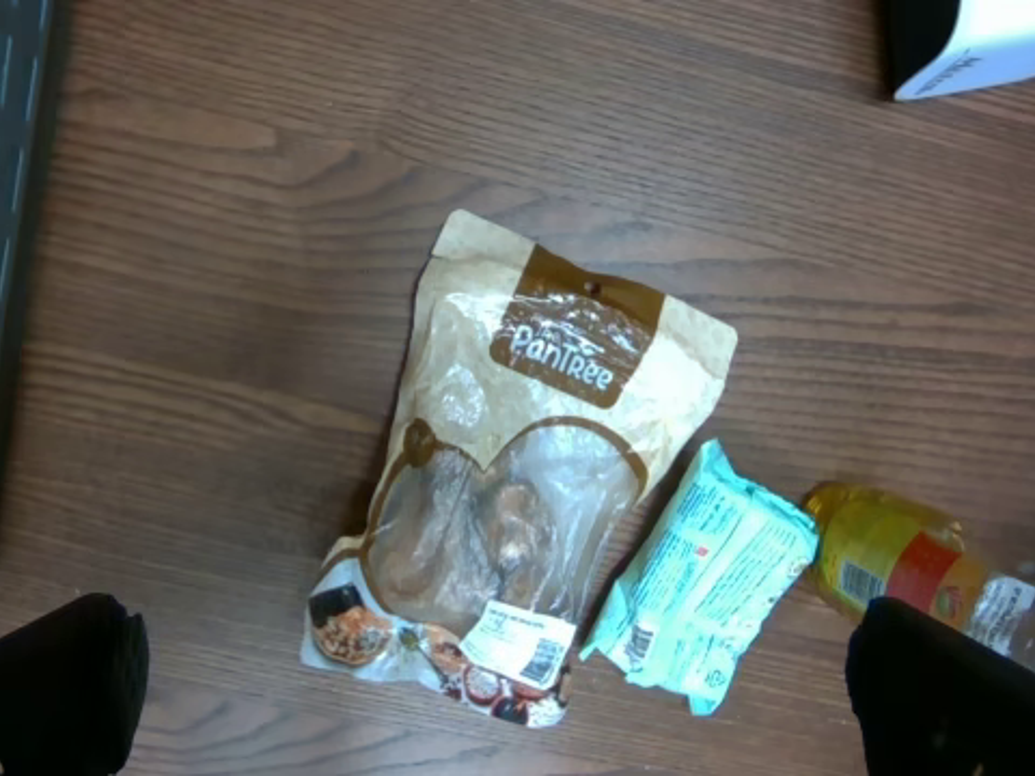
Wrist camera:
Query: One person says the teal packet near 725,552 is left of the white barcode scanner near 967,44 in the camera view; another says right. Which word did the mistaken person use: right or left?
Result: right
Query: Along the camera's left-right direction, which way would the white barcode scanner near 967,44 have to move to get closer to the brown snack pouch near 568,365: right or left?
Result: left
Query: With y measured downward from the top of the image, whose center has the lower y number, the white barcode scanner near 967,44 or the teal packet near 725,552?
Result: the white barcode scanner
Query: To stop the brown snack pouch near 568,365 from being pushed sideways into the teal packet near 725,552, which side of the brown snack pouch near 568,365 should a stopper go on, right or left, as the camera sees it?
Result: right
Query: If a scanner read this picture from top to bottom, which of the brown snack pouch near 568,365 or the teal packet near 725,552 would get scanned last?
Result: the teal packet
Query: If y counts upward from the bottom of the image, does min(y of the white barcode scanner near 967,44, y of the brown snack pouch near 568,365) equal the y of the white barcode scanner near 967,44?
Result: no
